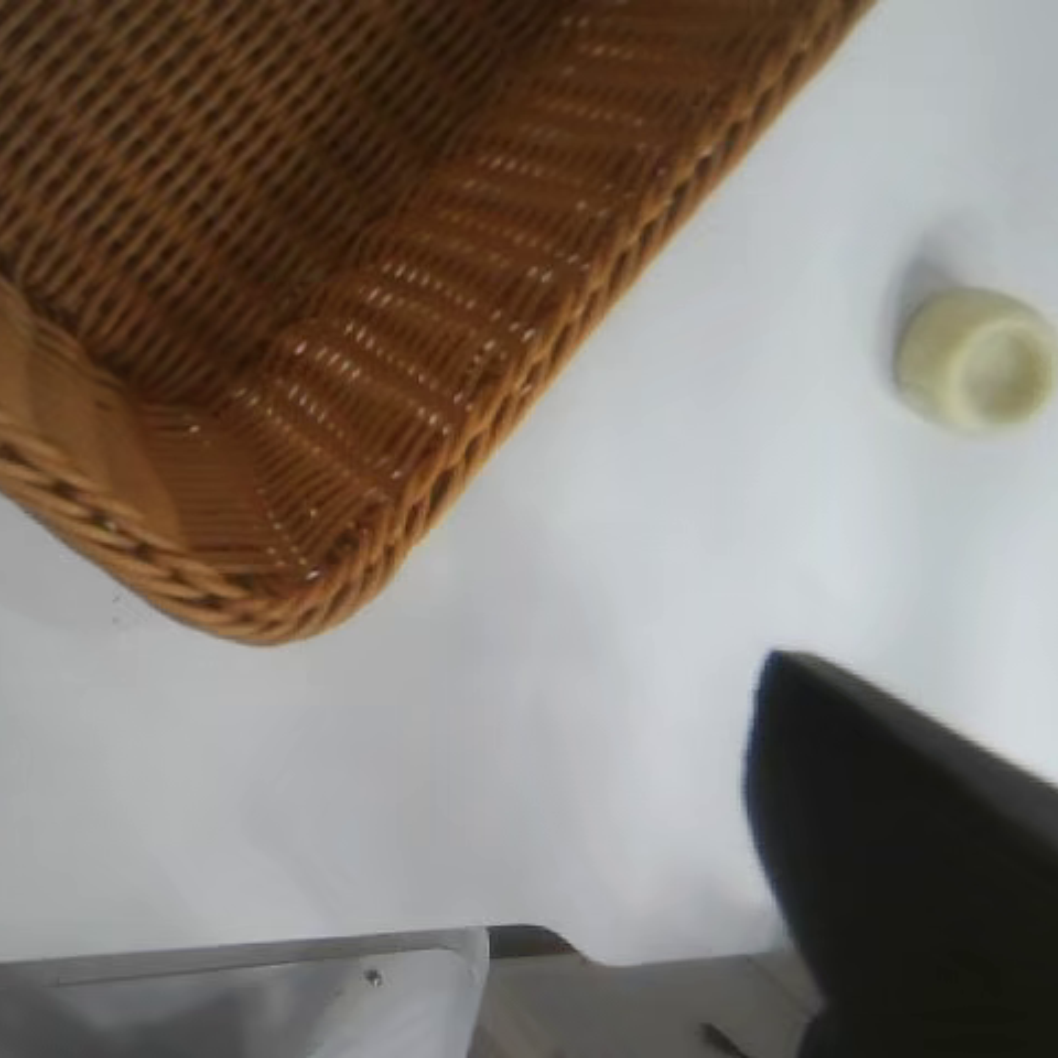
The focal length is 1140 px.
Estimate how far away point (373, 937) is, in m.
0.432
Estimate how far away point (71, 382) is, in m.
0.285
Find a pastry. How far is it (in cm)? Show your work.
Pixel: (977, 360)
Edge pixels: (978, 289), (978, 430)
Size in the image = 430 − 289 = 141 px
True size ≈ 5.7 cm
Distance from the camera = focal length × true size / size in the image = 1140 × 5.7 / 141 = 46.1 cm
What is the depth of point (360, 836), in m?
0.413
